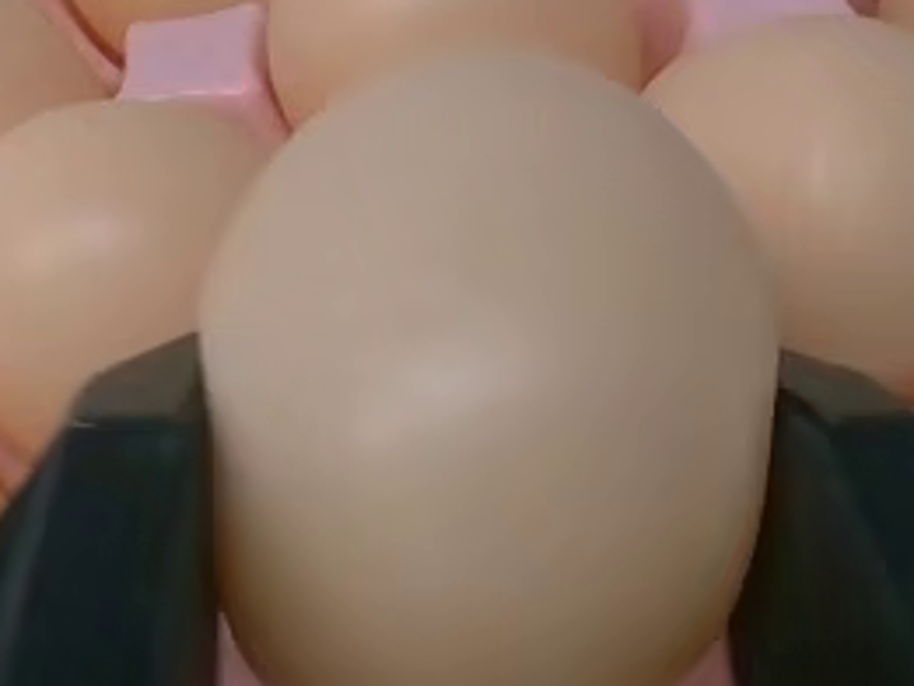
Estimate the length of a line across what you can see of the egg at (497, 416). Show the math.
Real size ≈ 3.4 cm
Edge pixels: (217, 443), (772, 391)
Apparent size = √((772 - 217)² + (443 - 391)²) = 557 px
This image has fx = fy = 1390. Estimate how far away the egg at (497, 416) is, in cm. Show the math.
Depth = focal length × real size / apparent size = 1390 × 3.4 / 557 = 8.5 cm
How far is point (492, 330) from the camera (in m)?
0.079
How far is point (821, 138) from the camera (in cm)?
11.5
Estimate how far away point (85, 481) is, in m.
0.077
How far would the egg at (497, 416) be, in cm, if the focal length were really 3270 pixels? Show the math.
Depth = focal length × real size / apparent size = 3270 × 3.4 / 557 = 20.0 cm
